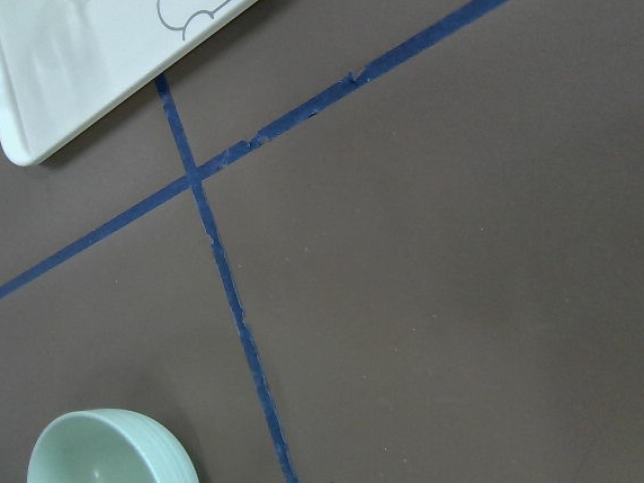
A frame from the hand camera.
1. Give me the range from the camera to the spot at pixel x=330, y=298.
Approx. 30.9 centimeters
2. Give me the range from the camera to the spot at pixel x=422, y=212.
Approx. 28.2 centimeters
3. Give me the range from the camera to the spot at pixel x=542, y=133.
Approx. 25.3 centimeters
